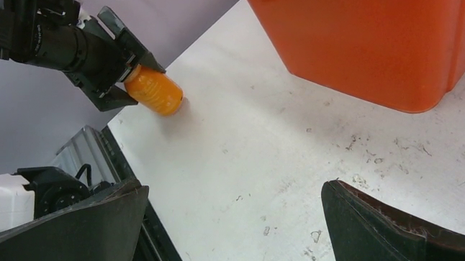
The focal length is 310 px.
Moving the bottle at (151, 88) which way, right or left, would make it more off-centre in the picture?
left

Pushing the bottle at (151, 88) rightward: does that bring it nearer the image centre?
yes

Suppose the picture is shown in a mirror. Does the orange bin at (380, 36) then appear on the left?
yes

